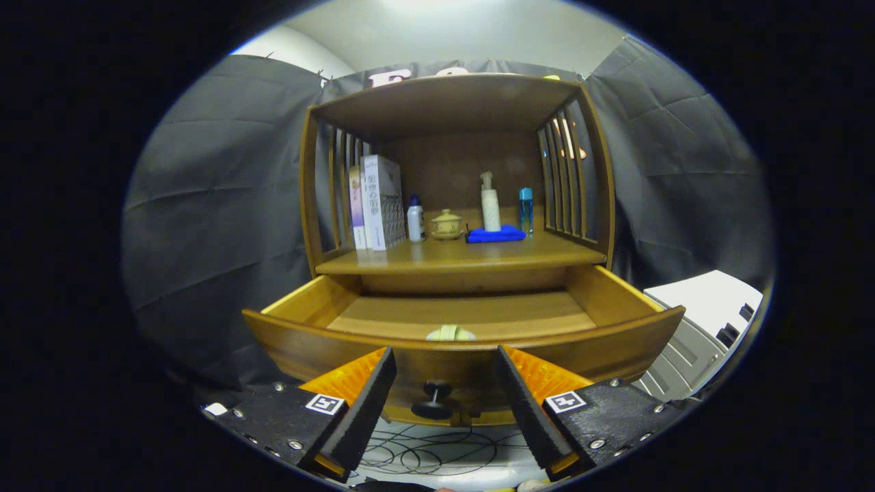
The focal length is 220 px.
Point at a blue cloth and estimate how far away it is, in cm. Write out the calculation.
Location: (508, 234)
Edges: (468, 234), (523, 232)
Size in pixels = sqrt((523 - 468)**2 + (234 - 232)**2) = 55 px
Actual size ~ 13.2 cm
Depth = focal length * actual size / size in pixels = 220 * 13.2 / 55 = 52.8 cm
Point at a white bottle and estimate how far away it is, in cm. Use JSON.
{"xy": [487, 193], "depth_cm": 56.4}
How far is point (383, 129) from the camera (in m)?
0.511
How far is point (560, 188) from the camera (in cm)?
47.4
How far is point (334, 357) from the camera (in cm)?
17.7
